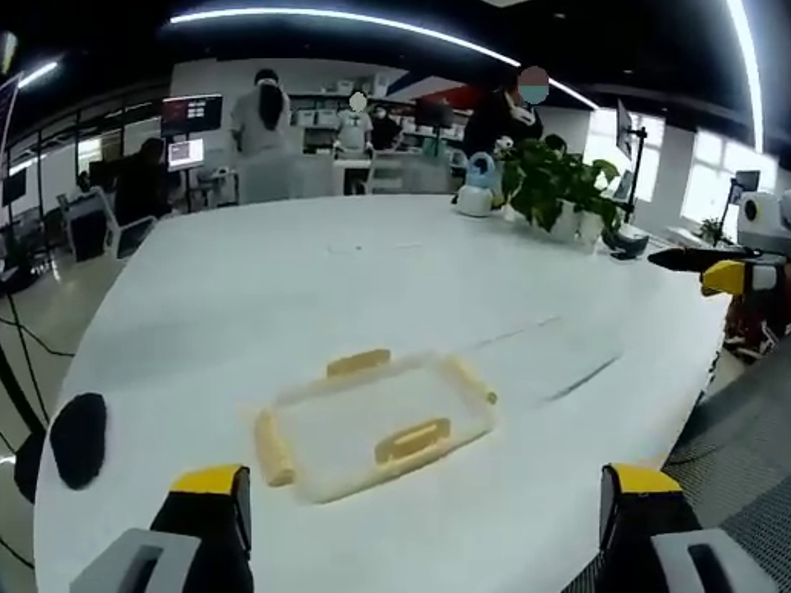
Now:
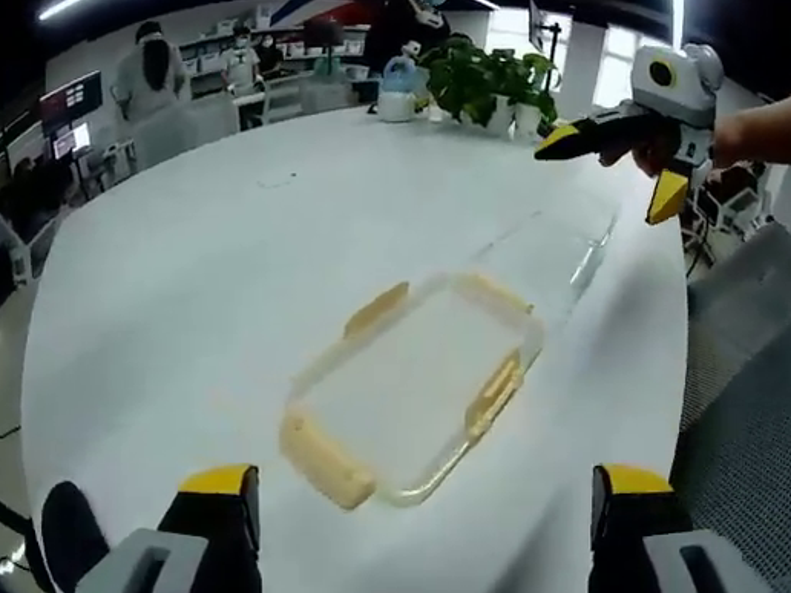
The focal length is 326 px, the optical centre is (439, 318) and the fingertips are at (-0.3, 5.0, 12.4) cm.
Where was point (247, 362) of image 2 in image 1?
[256, 373]
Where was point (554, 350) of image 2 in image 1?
[496, 436]
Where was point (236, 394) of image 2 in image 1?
[238, 391]
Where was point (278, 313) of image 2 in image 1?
[294, 348]
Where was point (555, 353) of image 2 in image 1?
[496, 439]
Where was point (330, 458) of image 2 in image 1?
[275, 447]
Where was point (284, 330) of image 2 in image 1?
[292, 361]
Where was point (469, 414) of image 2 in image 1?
[379, 452]
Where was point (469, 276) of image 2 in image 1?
[448, 360]
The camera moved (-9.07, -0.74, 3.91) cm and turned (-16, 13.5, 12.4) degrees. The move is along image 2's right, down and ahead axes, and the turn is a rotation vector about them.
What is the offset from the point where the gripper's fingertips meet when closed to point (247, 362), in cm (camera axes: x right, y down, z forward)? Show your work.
In image 1: (256, 373)
Lens distortion: significant, but it mostly cancels in the depth
Without the rotation = (256, 373) rotated by (16, -13.5, -12.4) degrees = (155, 336)
Parallax in x = 155 - 247 = -92 px
Pixels from centre = 155 - 439 = -284 px
Depth = (focal length · move right - pixels from centre · move ahead) / parallax = (326 · (-9.07) - (-284) · 3.91) / (-92) = (-2956.82 - (-1110.44)) / (-92) = -1846.38 / (-92) = 20.1 cm
Right of the camera ≈ -13.6 cm
Down from the camera ≈ 3.1 cm
From the fingertips = (right, down, depth) - fingertips = (-13.6, 3.1, 20.1) - (-0.3, 5.0, 12.4) = (-13.3, -1.9, 7.7) cm
If I closed now, would that point be between the fingertips? no
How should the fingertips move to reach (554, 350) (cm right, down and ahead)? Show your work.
In image 1: (496, 436)
Lens distortion: small
Without the rotation = (496, 436) rotated by (16, -13.5, -12.4) degrees = (430, 334)
Parallax in x = 430 - 554 = -124 px
Pixels from centre = 430 - 439 = -9 px
Depth = (focal length · move right - pixels from centre · move ahead) / parallax = (326 · (-9.07) - (-9) · 3.91) / (-124) = (-2956.82 - (-35.19)) / (-124) = -2921.63 / (-124) = 23.6 cm
Right of the camera ≈ 8.7 cm
Down from the camera ≈ 2.4 cm
From the fingertips = (right, down, depth) - fingertips = (8.7, 2.4, 23.6) - (-0.3, 5.0, 12.4) = (9.0, -2.6, 11.2) cm
If I closed now, would that point be between the fingertips? no
